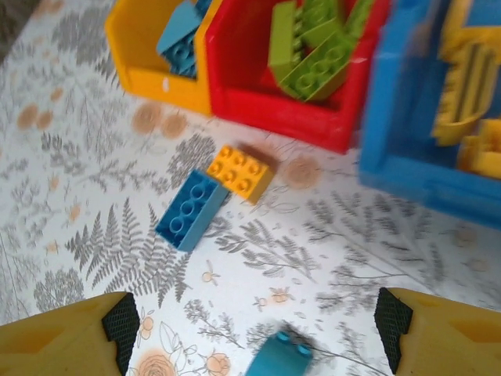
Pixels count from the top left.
**Question:** Plotting raw top-origin pixel (x, y) centers on a standard y-up chart, which point sits nearer the chart's top, the teal brick @ [281, 353] or the blue brick @ [189, 210]?
**Answer:** The teal brick.

**Question:** Suppose the blue brick @ [189, 210] gets packed so it sits right over the teal brick @ [281, 353]. In the photo, does the blue brick @ [189, 210] move left or right?
**Answer:** Right.

**Question:** Hand placement for shoving the blue brick @ [189, 210] toward the gripper: right or left side of it, from the camera's view?
**Answer:** Left.

